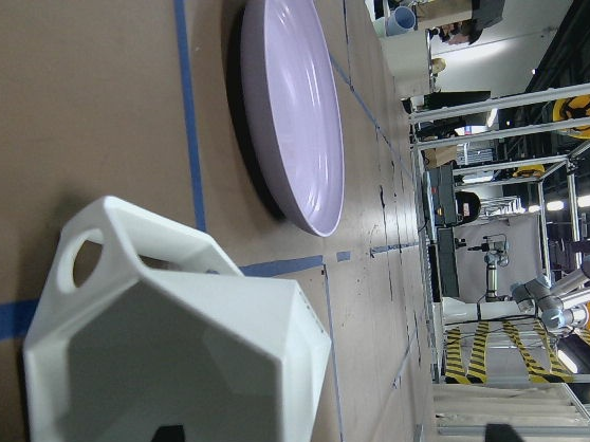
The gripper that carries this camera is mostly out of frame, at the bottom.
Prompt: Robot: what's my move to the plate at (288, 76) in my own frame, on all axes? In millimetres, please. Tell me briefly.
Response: 21 millimeters left, 177 millimeters up and 255 millimeters forward.

